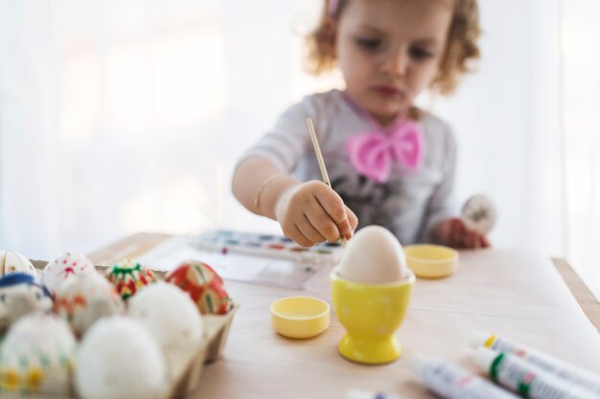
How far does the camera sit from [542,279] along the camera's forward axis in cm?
61

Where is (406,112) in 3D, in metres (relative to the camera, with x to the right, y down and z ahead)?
(0.20, -0.16, 0.98)

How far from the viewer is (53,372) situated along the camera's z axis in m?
0.29

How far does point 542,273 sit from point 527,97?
69cm

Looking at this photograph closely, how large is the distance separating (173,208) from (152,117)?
0.80ft

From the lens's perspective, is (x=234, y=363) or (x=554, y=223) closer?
(x=234, y=363)

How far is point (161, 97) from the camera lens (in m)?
1.30

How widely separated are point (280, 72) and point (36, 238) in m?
0.79

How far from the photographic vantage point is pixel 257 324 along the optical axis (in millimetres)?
467

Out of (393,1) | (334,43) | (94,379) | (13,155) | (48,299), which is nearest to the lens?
(94,379)

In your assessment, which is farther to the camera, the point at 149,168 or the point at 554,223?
the point at 149,168

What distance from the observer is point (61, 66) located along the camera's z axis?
1.32 metres

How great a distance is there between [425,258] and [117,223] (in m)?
1.02

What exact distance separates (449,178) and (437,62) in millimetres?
218

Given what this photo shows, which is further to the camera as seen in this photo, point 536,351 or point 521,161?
point 521,161

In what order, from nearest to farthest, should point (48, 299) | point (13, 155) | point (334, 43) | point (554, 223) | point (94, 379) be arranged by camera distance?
point (94, 379) → point (48, 299) → point (334, 43) → point (554, 223) → point (13, 155)

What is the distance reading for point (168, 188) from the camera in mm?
1365

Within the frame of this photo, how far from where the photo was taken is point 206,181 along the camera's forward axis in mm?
1347

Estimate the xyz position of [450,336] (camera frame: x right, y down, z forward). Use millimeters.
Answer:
(129, 118, 449)

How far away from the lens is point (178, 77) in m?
1.29

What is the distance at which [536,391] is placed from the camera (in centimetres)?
33

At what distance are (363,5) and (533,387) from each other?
0.63m

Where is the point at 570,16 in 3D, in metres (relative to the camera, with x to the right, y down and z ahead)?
(0.52, -0.35, 1.00)
